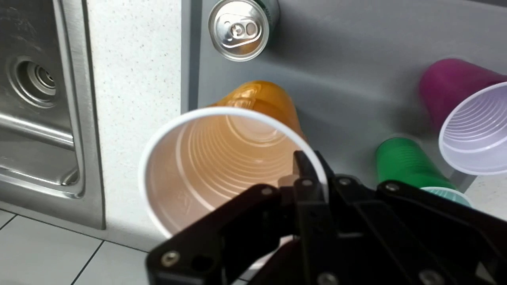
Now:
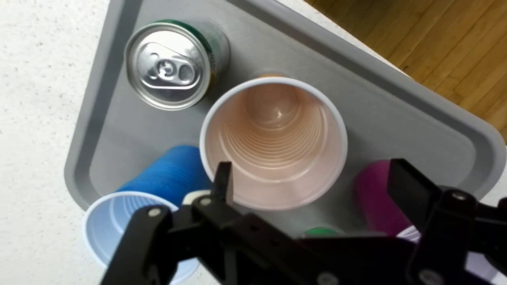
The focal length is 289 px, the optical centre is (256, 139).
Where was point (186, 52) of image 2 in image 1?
[248, 13]
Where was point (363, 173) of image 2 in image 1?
[423, 78]
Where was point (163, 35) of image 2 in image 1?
[230, 6]
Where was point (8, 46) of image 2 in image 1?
[123, 54]
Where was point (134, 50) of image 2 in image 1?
[213, 23]
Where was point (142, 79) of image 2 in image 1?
[222, 43]
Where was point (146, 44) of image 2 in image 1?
[220, 16]
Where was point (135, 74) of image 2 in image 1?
[217, 41]
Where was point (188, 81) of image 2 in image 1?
[254, 35]
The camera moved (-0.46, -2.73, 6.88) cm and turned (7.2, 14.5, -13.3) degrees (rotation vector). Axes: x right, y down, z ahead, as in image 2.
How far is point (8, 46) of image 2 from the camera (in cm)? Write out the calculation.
Same point in image 1: (123, 54)
Lens distortion: small
Corrected for the turn = (123, 54) rotated by (-7.2, -14.5, 13.3) degrees = (52, 42)
Parallax in x = 52 - 8 = 44 px
Pixels from centre = 52 - 256 = -204 px
Depth = (focal length * move right - pixels from centre * move ahead) / parallax = (289 * (-0.46) - (-204) * 6.88) / 44 = (-132.94 - (-1403.52)) / 44 = 1270.58 / 44 = 28.9 cm
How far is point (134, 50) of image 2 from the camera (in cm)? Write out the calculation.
Same point in image 1: (213, 23)
Lens distortion: small
Corrected for the turn = (213, 23) rotated by (-7.2, -14.5, 13.3) degrees = (163, 42)
Parallax in x = 163 - 134 = 29 px
Pixels from centre = 163 - 256 = -93 px
Depth = (focal length * move right - pixels from centre * move ahead) / parallax = (289 * (-0.46) - (-93) * 6.88) / 29 = (-132.94 - (-639.84)) / 29 = 506.9 / 29 = 17.5 cm
